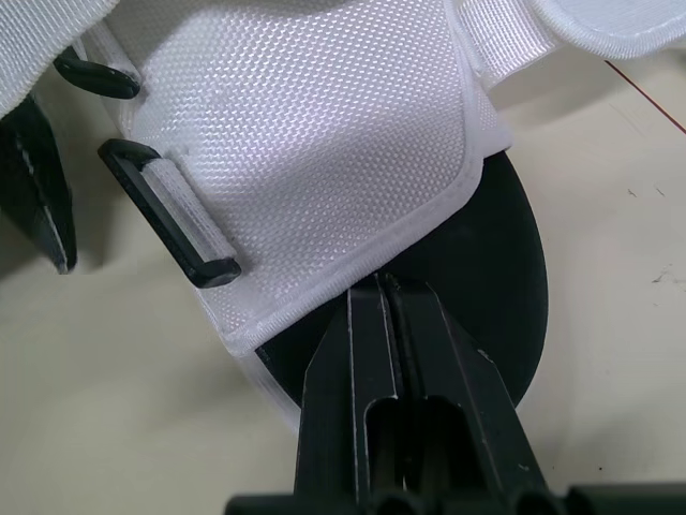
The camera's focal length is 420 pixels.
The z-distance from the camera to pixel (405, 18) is 4.0 inches.
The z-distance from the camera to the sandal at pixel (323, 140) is 3.7 inches.
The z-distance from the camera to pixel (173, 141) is 3.7 inches.
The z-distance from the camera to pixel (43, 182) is 4.4 inches.
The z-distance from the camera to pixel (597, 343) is 4.4 inches.
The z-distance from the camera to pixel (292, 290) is 3.6 inches.
